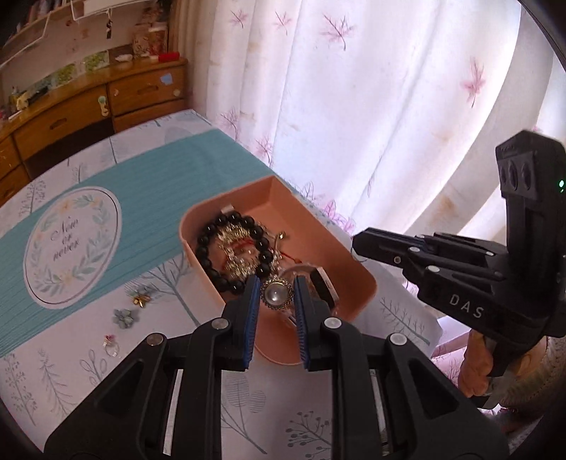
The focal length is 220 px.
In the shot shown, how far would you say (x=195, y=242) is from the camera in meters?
0.22

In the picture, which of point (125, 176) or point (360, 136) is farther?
point (360, 136)

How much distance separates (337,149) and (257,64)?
0.28 m

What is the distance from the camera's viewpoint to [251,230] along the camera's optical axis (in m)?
0.23

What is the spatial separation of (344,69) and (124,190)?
1.295ft

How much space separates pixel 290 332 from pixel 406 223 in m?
0.25

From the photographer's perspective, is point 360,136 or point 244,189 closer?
point 244,189

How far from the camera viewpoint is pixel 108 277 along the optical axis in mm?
186

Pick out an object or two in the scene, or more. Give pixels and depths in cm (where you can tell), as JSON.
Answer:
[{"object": "leaf-print curtain", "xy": [389, 106], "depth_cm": 28.2}, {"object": "black bead bracelet", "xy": [212, 244]}, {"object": "red stone", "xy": [111, 345], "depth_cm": 14.2}, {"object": "round pearl brooch", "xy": [277, 294], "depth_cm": 12.3}, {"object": "pink box", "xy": [283, 198], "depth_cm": 26.3}]

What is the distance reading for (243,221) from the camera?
235 mm

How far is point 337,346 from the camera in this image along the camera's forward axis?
0.215 feet

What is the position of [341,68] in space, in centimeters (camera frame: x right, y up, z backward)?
(10.4, 25.1, -27.8)

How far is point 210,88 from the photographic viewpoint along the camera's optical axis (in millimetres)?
583

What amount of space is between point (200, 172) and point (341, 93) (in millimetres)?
266

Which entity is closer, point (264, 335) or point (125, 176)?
point (264, 335)

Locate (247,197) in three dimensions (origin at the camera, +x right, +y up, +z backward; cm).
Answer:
(-3.6, 3.0, -25.7)

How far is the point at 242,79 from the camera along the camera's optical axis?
45.9 centimetres

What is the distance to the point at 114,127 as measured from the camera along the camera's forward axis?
660 millimetres
